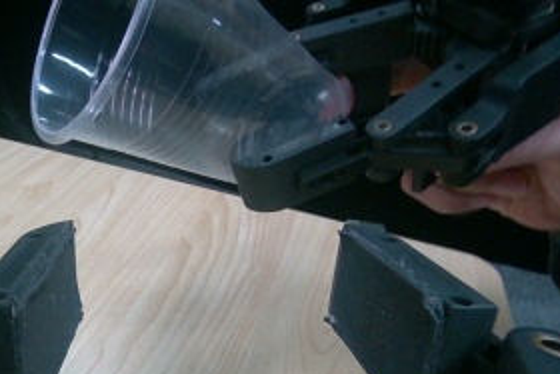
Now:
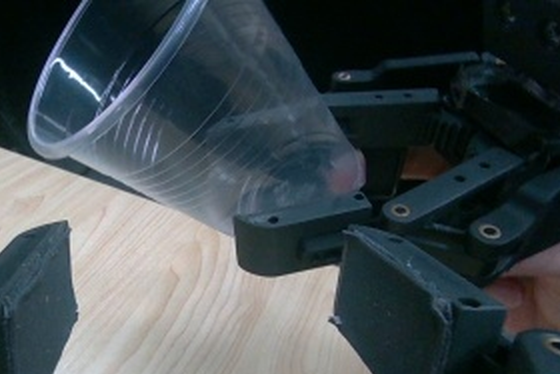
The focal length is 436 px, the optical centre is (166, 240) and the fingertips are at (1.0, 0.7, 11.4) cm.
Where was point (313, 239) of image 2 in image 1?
[306, 168]
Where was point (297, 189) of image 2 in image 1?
[289, 125]
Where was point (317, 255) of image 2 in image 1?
[313, 182]
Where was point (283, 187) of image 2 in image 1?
[276, 126]
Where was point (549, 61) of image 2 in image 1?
out of view
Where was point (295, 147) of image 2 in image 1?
[280, 87]
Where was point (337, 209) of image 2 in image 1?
[323, 137]
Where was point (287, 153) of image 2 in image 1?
[273, 94]
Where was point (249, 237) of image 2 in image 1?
[248, 176]
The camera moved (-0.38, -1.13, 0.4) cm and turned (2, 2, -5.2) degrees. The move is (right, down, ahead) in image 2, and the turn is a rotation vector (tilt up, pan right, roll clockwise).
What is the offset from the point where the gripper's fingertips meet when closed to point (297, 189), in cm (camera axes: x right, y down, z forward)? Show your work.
Match in image 1: (289, 125)
Lens distortion: small
Corrected for the turn = (289, 125) rotated by (-2, -2, 5.2) degrees = (281, 153)
Disparity in y = 153 - 189 = -36 px
Pixels from centre = 153 - 240 = -87 px
Depth = (focal length * move down - pixels from centre * move ahead) / disparity = (436 * (-1.13) - (-87) * 0.4) / (-36) = (-492.68 - (-34.8)) / (-36) = -457.88 / (-36) = 12.7 cm
Right of the camera = (x - centre x) * depth / focal length = (297 - 166) * 12.7 / 436 = 3.8 cm
Down from the camera = (y - centre y) * depth / focal length = (189 - 240) * 12.7 / 436 = -1.5 cm
From the fingertips = (right, down, depth) - fingertips = (3.8, -1.5, 12.7) - (1.0, 0.7, 11.4) = (2.8, -2.2, 1.3) cm
Between the fingers? no
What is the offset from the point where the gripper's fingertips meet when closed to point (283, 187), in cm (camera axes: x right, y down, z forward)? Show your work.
Match in image 1: (276, 126)
Lens distortion: small
Corrected for the turn = (276, 126) rotated by (-2, -2, 5.2) degrees = (268, 153)
Disparity in y = 153 - 187 = -34 px
Pixels from centre = 153 - 240 = -87 px
Depth = (focal length * move down - pixels from centre * move ahead) / disparity = (436 * (-1.13) - (-87) * 0.4) / (-34) = (-492.68 - (-34.8)) / (-34) = -457.88 / (-34) = 13.5 cm
Right of the camera = (x - centre x) * depth / focal length = (283 - 166) * 13.5 / 436 = 3.6 cm
Down from the camera = (y - centre y) * depth / focal length = (187 - 240) * 13.5 / 436 = -1.6 cm
From the fingertips = (right, down, depth) - fingertips = (3.6, -1.6, 13.5) - (1.0, 0.7, 11.4) = (2.6, -2.3, 2.1) cm
Between the fingers? no
